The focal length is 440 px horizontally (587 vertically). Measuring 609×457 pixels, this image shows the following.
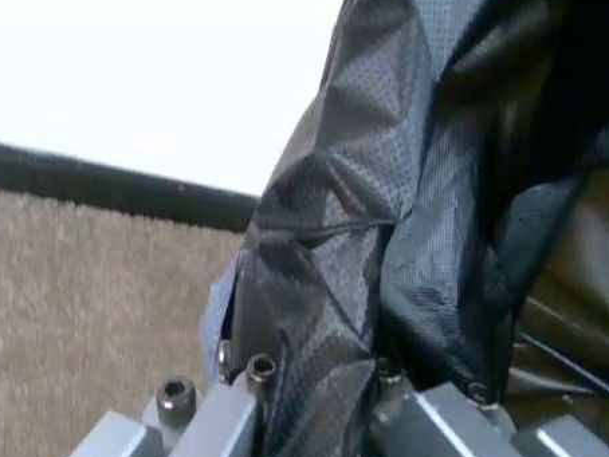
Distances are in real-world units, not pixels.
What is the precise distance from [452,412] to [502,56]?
0.067 metres

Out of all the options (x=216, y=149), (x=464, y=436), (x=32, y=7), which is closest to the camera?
(x=464, y=436)

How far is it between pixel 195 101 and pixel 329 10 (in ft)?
0.431

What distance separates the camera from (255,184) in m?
0.500

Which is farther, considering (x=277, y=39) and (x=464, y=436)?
(x=277, y=39)

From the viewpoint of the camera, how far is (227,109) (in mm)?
410

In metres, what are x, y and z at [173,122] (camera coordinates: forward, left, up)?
(0.408, 0.125, 0.076)

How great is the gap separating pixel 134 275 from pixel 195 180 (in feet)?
0.338

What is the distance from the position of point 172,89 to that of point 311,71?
12.5 centimetres

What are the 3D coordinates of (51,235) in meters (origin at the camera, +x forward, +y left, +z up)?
(0.426, 0.263, -0.005)

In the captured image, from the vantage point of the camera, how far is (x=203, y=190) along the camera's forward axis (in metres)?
0.485

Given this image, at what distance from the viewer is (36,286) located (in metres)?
0.400

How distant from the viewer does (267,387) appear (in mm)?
90

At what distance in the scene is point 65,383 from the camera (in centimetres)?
38.2

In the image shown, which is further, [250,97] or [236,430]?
[250,97]

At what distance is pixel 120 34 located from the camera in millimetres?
329

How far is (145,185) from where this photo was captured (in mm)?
456
